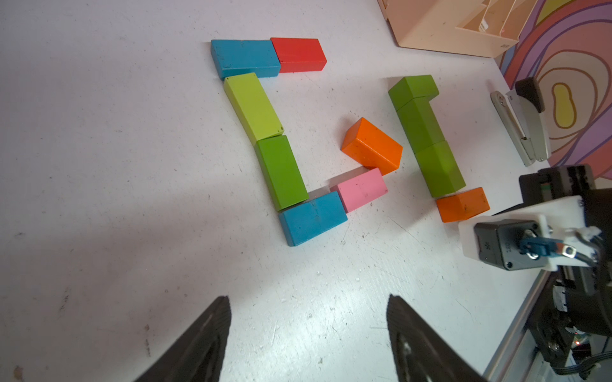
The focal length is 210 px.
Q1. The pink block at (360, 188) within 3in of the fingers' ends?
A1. No.

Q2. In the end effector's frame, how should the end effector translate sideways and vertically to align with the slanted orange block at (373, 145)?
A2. 2.7in right and 0.9in up.

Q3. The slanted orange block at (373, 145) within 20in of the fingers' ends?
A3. Yes.

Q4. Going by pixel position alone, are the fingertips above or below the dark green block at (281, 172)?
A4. Below.

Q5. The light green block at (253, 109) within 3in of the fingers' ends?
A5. No.

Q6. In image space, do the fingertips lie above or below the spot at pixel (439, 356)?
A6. Above.

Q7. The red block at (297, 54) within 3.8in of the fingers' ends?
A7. No.

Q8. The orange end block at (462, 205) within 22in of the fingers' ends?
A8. Yes.

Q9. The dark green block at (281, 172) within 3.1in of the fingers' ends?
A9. No.

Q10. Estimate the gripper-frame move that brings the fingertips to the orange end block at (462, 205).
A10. 7.3in right, 1.8in down and 6.2in forward.

